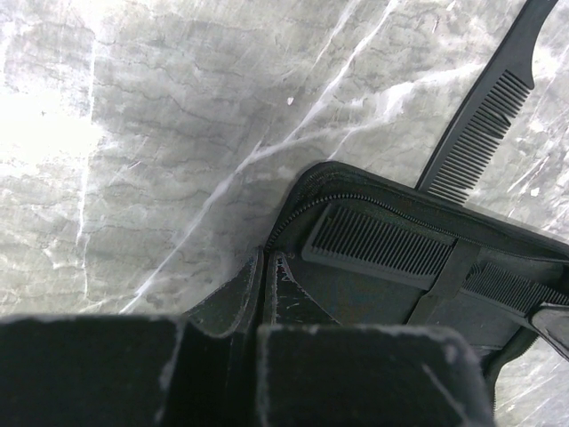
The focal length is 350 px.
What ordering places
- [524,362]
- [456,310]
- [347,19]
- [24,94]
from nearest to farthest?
1. [24,94]
2. [347,19]
3. [456,310]
4. [524,362]

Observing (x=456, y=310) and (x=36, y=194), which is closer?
(x=36, y=194)

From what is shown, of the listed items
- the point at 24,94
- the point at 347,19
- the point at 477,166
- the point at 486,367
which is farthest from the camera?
the point at 486,367

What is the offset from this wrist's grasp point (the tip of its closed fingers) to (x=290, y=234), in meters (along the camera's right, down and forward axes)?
(0.009, -0.010, 0.004)

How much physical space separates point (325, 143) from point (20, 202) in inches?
4.46

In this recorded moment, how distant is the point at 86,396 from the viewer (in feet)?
0.098

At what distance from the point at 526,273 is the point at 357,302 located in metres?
0.121

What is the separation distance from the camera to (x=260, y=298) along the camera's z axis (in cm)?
9.3

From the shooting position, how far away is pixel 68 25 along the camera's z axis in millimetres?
101

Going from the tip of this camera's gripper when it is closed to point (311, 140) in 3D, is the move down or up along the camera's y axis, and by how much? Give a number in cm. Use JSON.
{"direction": "up", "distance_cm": 4.8}

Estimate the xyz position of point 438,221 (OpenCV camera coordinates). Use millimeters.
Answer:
(79, 3, 177)

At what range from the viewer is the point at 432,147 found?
0.538ft

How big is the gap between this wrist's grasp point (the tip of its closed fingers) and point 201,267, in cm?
3.0

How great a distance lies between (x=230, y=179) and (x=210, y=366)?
97 millimetres

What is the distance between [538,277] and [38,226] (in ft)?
0.907

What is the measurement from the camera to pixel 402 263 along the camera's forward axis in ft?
0.587

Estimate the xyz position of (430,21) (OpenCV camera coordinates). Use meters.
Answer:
(0.059, -0.077, 0.137)

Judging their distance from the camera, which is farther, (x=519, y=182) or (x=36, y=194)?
(x=519, y=182)

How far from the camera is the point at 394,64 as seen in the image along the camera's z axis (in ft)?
0.458

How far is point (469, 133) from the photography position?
0.167 metres

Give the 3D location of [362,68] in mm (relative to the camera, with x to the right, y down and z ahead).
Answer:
(31, -58, 136)

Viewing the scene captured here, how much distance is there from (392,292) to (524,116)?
112mm

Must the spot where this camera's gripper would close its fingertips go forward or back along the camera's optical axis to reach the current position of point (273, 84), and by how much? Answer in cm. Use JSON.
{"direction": "back", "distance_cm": 2.2}

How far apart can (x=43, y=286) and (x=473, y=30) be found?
20.2cm

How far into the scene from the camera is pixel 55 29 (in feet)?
0.329

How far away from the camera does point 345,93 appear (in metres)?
0.138

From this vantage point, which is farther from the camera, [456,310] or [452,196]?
[456,310]
